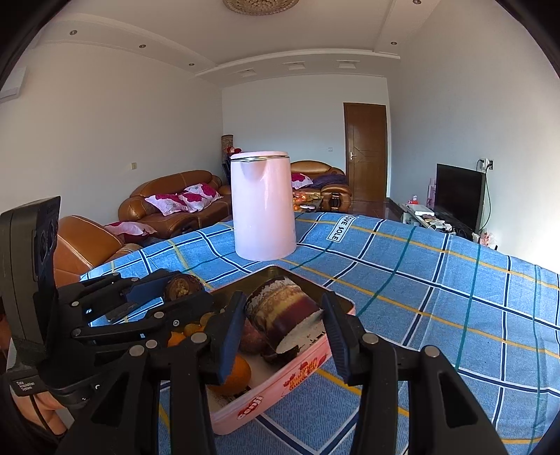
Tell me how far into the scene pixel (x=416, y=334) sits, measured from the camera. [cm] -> 21.6 cm
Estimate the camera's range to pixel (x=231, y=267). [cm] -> 41.2 cm
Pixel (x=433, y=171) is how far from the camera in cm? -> 200.2 cm
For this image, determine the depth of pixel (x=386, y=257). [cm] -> 37.8 cm
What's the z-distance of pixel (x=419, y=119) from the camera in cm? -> 214.8 cm
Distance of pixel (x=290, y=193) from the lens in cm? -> 43.1 cm
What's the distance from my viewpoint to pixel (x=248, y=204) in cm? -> 40.4 cm
